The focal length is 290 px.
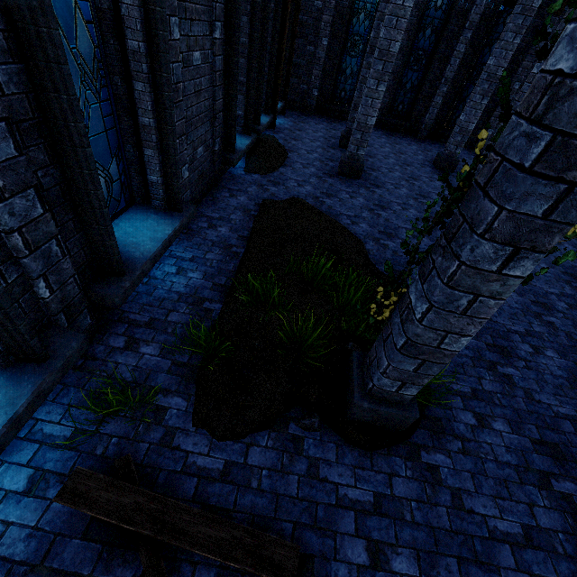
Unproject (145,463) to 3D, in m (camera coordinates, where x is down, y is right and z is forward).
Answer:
(1.65, -1.35, 2.72)

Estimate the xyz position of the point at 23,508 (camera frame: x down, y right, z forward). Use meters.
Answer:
(1.79, -2.16, 2.36)

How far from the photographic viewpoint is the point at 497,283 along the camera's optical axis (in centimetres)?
192

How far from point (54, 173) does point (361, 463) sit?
13.5 ft

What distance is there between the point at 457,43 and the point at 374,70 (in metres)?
8.89

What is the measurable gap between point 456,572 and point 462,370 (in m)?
2.37

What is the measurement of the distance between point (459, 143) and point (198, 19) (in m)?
10.2

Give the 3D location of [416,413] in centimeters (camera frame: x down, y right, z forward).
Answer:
(131, 133, 302)

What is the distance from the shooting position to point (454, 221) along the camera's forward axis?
204cm

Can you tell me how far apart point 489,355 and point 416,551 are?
3046 millimetres

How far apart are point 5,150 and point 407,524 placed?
457 centimetres

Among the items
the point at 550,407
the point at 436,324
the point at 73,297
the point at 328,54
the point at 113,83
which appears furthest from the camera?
the point at 328,54

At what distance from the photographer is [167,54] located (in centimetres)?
347

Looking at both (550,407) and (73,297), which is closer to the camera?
(73,297)

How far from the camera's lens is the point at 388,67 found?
7.33 metres

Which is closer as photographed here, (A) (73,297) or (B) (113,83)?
(A) (73,297)

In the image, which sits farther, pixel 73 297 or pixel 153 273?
pixel 153 273

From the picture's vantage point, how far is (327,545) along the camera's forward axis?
8.21ft

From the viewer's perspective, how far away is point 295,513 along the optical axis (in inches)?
104

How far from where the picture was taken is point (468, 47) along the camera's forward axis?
12.8 m

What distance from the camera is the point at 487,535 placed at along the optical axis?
276 cm

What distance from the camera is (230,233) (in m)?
5.77

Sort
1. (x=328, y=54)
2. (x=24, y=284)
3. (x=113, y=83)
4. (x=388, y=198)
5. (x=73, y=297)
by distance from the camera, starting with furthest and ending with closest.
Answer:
(x=328, y=54), (x=388, y=198), (x=113, y=83), (x=73, y=297), (x=24, y=284)
